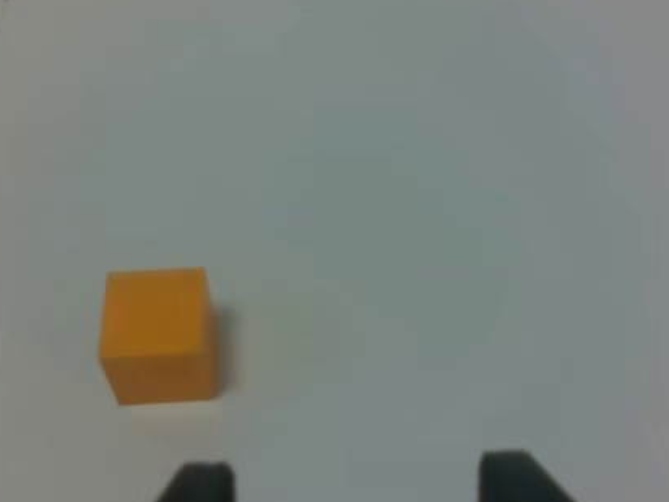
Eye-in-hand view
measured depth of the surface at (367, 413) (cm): 39
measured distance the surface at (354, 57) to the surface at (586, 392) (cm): 23
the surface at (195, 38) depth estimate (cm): 55
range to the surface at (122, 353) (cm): 37
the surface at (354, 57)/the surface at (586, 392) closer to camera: surface at (586, 392)
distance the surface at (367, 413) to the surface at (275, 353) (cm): 5
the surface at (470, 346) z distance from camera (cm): 41
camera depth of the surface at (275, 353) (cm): 41
